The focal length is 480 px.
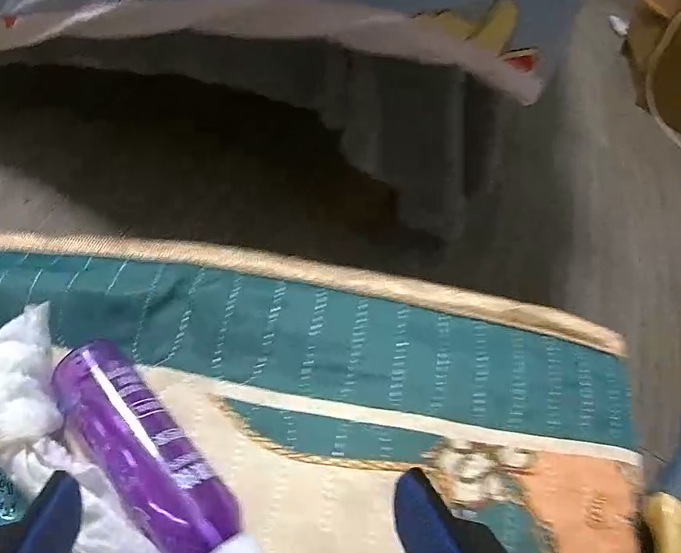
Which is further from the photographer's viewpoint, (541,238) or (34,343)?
(541,238)

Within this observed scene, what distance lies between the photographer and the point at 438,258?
565 mm

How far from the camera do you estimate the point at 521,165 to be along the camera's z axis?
720 millimetres

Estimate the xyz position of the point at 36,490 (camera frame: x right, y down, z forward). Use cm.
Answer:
(-10.2, 7.1, 12.7)

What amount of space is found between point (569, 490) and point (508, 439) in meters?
0.04

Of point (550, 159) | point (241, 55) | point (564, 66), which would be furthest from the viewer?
point (564, 66)

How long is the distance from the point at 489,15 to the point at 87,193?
0.52m

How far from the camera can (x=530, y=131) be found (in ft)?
2.61

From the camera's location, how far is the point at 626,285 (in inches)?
23.93

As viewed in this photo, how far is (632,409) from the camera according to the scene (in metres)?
0.21

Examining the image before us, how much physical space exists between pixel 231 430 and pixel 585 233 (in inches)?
25.27

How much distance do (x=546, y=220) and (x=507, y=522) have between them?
1.853ft

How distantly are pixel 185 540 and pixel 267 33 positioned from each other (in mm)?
350

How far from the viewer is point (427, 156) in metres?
0.43

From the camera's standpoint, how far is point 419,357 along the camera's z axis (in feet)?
0.68

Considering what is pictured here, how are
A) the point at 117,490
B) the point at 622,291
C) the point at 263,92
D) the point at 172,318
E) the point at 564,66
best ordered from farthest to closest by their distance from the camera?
the point at 564,66
the point at 622,291
the point at 263,92
the point at 172,318
the point at 117,490

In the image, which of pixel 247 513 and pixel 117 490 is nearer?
pixel 117 490

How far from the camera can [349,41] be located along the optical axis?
31.8 cm

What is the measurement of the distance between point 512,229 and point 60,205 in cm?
59.2

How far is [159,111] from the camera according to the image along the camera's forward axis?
0.68 meters

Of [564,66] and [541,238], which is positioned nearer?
[541,238]

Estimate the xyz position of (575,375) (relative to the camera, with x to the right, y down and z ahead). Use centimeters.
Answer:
(11.6, 4.2, 21.1)

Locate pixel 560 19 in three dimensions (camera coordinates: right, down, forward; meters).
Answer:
(0.148, -0.168, 0.255)
